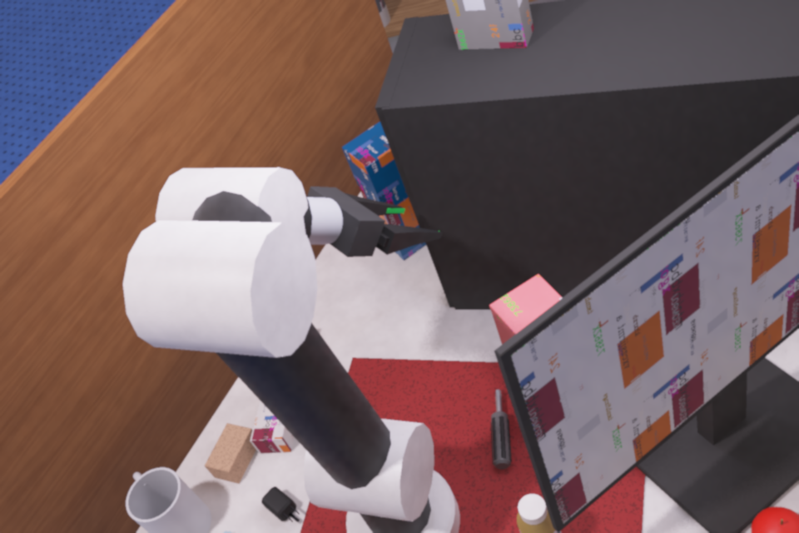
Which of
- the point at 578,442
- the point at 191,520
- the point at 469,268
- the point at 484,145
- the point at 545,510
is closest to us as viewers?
the point at 578,442

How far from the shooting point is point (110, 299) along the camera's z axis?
1.238 meters

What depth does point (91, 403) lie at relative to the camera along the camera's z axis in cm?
124.4

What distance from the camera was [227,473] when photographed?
47.52 inches

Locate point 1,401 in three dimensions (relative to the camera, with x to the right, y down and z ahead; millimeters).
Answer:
(-499, 169, 1114)

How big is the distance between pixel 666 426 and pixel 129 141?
2.572ft

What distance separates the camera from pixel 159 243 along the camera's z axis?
69.2cm

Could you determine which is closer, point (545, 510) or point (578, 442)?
point (578, 442)

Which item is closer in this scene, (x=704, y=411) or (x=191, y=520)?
(x=704, y=411)

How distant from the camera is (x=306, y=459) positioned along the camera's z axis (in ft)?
3.208

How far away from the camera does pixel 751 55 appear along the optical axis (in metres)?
0.932

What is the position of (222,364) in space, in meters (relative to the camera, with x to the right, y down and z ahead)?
(-0.293, 0.162, 1.476)

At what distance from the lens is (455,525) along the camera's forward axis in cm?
107.6

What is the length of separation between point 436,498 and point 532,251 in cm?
34.4

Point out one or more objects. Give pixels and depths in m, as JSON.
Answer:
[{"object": "box", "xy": [231, 454], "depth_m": 1.218}, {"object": "bottle", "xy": [533, 515], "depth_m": 0.971}]

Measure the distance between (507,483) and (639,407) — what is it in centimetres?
29.4

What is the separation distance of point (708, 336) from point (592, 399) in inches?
6.10

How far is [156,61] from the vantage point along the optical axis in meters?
1.229
